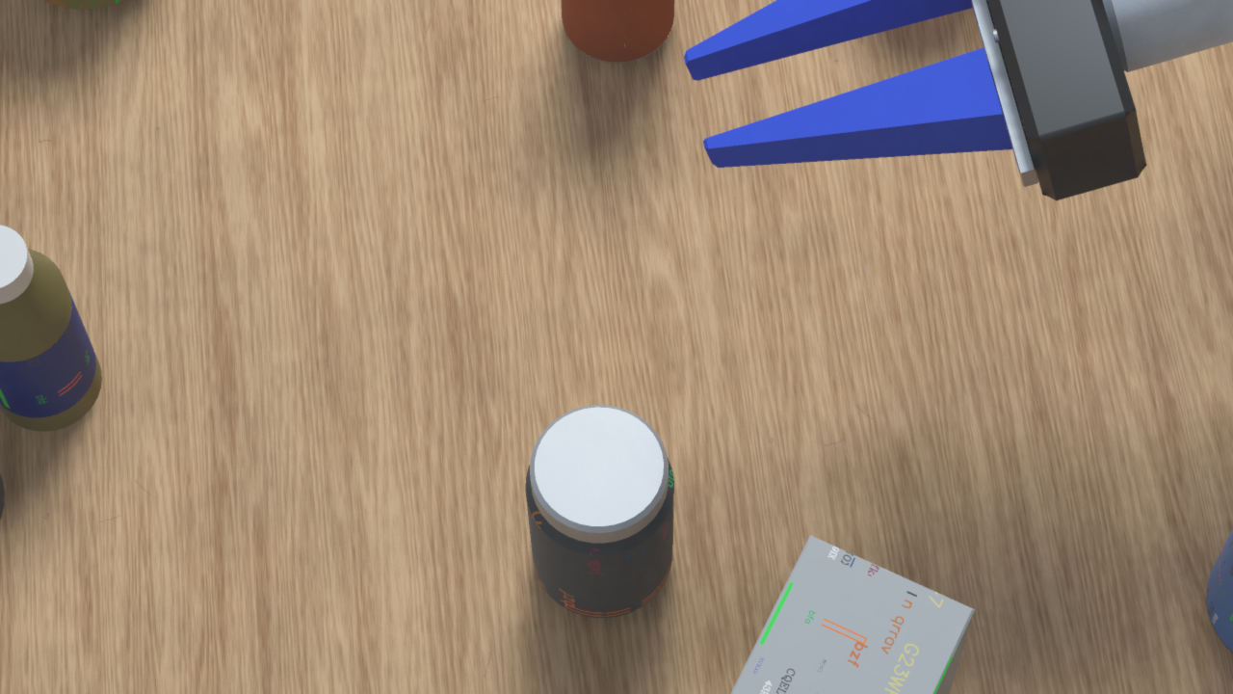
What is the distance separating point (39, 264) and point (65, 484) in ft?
0.375

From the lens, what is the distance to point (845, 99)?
103.9cm

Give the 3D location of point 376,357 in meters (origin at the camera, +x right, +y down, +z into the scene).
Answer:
(-0.107, 0.005, 1.252)

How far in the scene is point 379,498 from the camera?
1223 mm

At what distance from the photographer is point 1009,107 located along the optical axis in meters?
1.026

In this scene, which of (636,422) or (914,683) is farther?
(636,422)

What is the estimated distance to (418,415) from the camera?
123.9 cm

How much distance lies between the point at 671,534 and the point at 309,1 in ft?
1.109

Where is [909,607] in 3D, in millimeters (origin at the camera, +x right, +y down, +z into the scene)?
(94, 83, 894)

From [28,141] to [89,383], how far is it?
5.51 inches

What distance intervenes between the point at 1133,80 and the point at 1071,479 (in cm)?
20.6

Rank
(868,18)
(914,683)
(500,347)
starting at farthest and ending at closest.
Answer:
(500,347), (868,18), (914,683)

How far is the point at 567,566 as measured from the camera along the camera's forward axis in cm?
114.5

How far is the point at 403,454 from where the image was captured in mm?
1231

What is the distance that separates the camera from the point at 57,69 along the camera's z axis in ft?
4.324

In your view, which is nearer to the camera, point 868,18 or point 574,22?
point 868,18

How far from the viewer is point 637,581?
3.816ft

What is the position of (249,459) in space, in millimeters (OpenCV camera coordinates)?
(-161, 49, 1231)

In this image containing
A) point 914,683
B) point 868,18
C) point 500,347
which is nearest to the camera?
point 914,683

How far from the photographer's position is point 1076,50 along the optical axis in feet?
3.300

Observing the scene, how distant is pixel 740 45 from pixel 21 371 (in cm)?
34.4

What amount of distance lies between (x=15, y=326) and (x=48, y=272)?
1.07 inches
